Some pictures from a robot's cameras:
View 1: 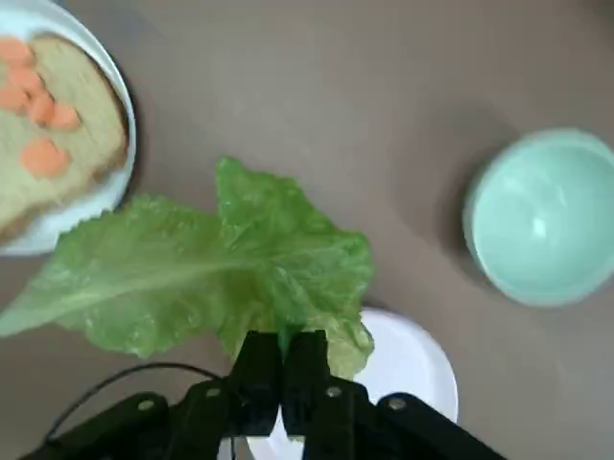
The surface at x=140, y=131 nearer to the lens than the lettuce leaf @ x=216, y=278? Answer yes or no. No.
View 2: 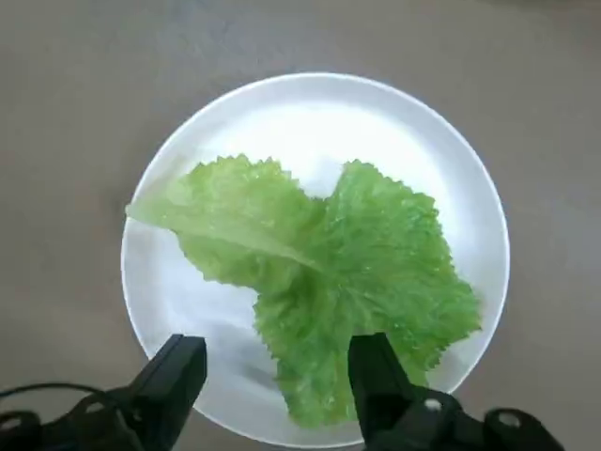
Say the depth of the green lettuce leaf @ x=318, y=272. 0.175 m.
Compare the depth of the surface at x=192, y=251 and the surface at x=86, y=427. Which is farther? The surface at x=192, y=251.
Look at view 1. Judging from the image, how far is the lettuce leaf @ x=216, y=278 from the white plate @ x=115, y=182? 0.182 m.
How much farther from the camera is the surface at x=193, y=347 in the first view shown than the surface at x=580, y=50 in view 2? 0.144 m.
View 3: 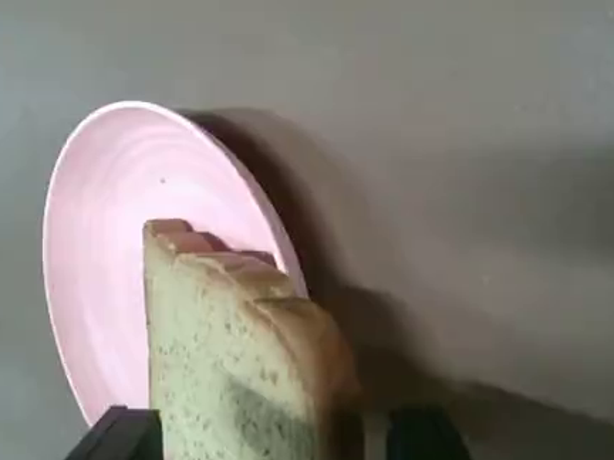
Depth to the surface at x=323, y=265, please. 0.216 m.
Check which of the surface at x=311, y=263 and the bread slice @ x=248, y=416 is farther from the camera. The surface at x=311, y=263.
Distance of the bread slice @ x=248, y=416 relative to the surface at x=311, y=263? 0.065 m.
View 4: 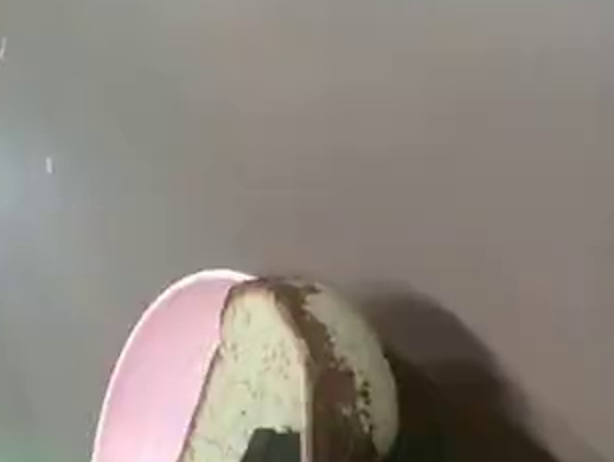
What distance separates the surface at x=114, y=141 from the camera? 0.421 m.
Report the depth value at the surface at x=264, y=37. 0.302 m.
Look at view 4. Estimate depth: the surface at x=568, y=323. 0.173 m.
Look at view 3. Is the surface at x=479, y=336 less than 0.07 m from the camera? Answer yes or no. No.
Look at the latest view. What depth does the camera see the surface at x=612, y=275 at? 0.165 m.
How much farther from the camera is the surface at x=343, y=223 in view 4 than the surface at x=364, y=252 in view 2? 0.071 m.
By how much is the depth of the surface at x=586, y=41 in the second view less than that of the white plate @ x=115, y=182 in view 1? 0.105 m.
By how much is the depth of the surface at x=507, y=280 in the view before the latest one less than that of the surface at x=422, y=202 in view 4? 0.051 m.
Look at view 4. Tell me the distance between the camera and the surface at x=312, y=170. 0.266 m.
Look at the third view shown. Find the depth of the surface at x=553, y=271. 0.158 m.
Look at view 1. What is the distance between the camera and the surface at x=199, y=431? 0.085 m.
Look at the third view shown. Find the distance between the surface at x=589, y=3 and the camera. 0.143 m.
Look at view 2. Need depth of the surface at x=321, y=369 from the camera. 0.176 m.
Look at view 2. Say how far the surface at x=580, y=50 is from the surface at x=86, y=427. 0.249 m.
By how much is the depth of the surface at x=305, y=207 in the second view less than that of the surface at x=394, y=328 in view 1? 0.147 m.
